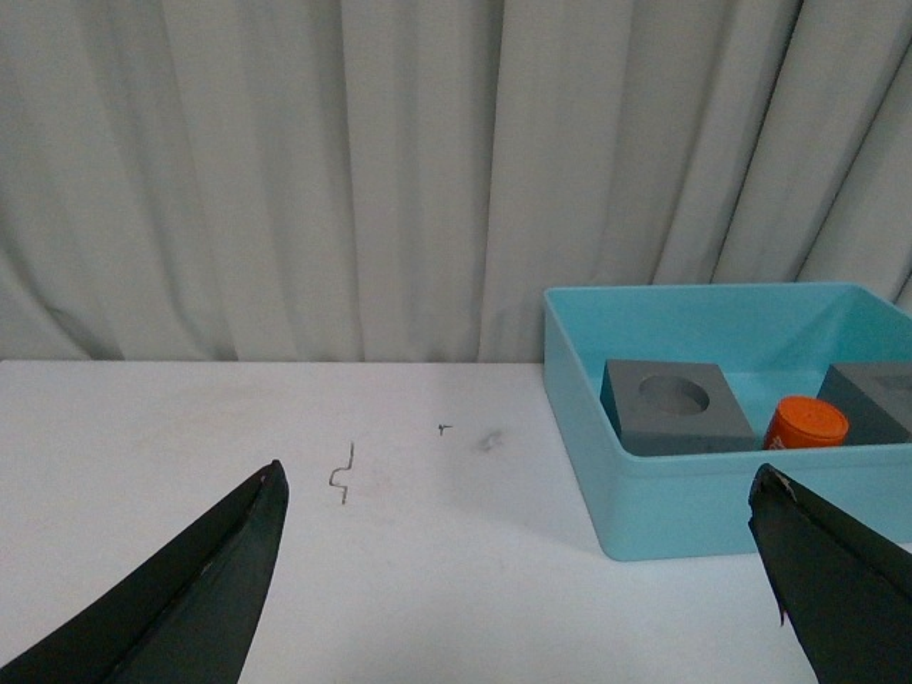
Q1. Lateral shift needed to align the end effector with the recessed cube @ (x=666, y=406) (cm)? Round it.
A1. For the recessed cube @ (x=666, y=406): 15 cm right.

Q2. Estimate the camera's range to the recessed cube @ (x=666, y=406). I need it in cm. Round it.
A2. Looks like 42 cm.

